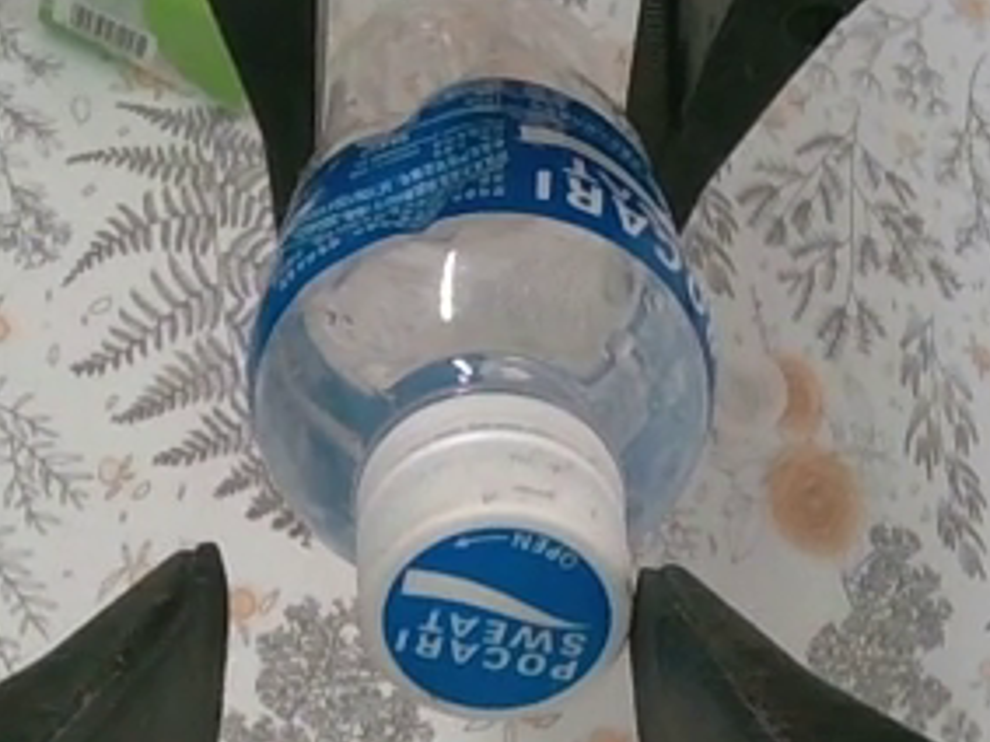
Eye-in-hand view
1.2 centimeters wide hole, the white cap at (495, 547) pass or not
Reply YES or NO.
NO
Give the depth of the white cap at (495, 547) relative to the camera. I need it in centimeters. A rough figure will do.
14
